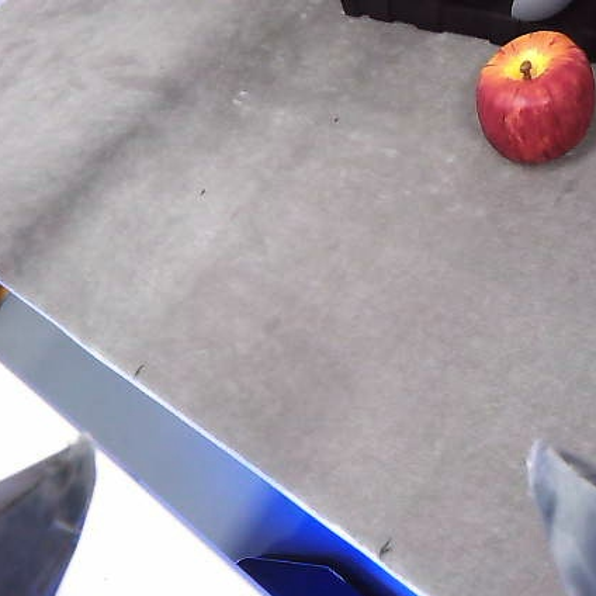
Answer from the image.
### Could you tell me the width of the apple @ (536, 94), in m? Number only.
0.068

